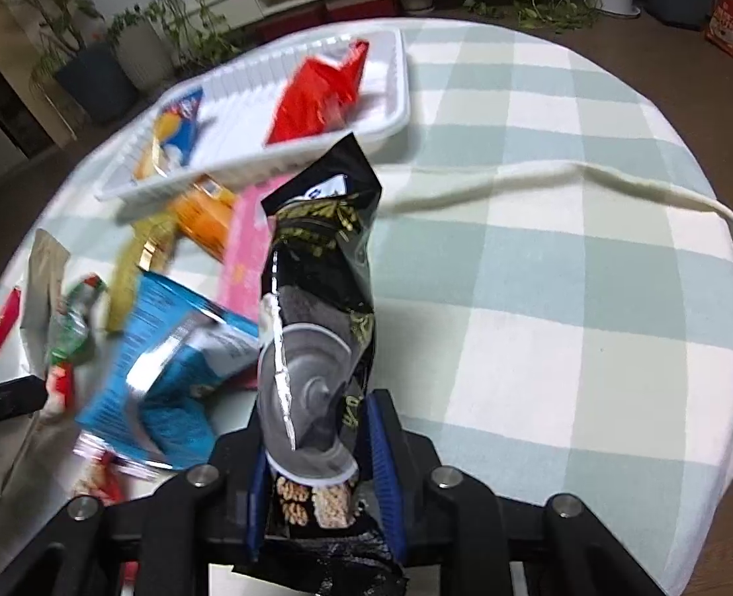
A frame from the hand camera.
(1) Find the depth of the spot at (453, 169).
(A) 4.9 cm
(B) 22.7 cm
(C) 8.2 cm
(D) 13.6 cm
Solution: (B) 22.7 cm
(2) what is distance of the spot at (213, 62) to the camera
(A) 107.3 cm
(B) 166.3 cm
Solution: (B) 166.3 cm
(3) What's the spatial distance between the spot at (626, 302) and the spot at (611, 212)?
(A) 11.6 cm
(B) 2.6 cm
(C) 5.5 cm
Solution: (C) 5.5 cm
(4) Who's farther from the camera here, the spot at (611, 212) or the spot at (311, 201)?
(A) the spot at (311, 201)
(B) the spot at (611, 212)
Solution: (B) the spot at (611, 212)
